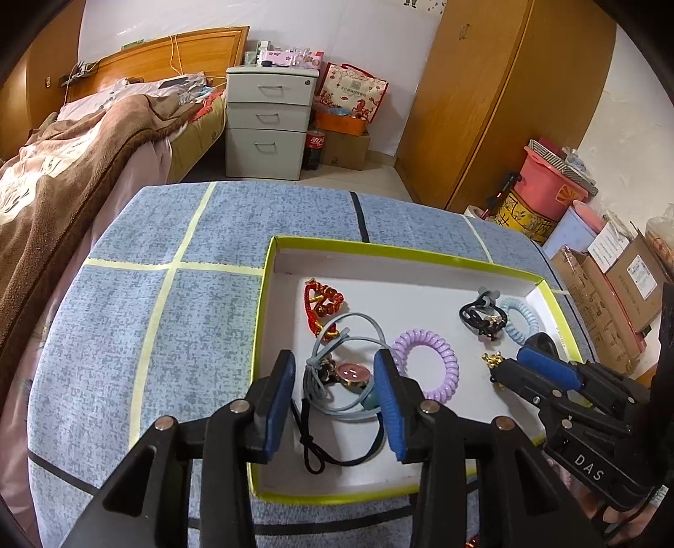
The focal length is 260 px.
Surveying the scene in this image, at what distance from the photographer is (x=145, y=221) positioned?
189 mm

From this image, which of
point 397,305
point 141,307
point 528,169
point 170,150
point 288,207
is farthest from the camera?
point 528,169

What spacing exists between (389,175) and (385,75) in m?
0.661

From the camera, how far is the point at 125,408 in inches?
3.94

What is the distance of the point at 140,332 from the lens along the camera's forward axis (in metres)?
0.131

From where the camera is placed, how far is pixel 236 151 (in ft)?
3.402

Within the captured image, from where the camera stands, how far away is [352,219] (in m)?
0.241

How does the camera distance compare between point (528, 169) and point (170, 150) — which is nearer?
point (170, 150)

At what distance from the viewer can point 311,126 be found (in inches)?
46.23

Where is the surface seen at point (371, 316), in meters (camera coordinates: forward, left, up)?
(0.176, -0.027, -0.018)

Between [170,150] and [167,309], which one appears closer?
[167,309]

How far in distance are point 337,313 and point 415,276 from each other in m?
0.072

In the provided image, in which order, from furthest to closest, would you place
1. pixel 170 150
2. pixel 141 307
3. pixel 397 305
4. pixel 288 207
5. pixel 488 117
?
pixel 488 117
pixel 170 150
pixel 288 207
pixel 397 305
pixel 141 307

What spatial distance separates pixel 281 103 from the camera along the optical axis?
878 millimetres

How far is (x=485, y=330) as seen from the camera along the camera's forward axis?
0.172 metres

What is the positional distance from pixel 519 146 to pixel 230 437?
1152mm

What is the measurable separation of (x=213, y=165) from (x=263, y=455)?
1.425m

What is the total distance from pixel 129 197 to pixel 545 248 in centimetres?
132.3

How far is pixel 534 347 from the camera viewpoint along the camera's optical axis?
15.4 cm

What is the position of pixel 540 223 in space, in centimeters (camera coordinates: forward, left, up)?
(76.5, -82.7, 26.6)

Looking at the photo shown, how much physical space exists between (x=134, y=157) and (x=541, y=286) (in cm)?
74.8

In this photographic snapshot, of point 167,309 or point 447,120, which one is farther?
point 447,120

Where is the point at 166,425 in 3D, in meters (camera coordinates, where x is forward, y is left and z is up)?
(0.061, 0.053, -0.043)
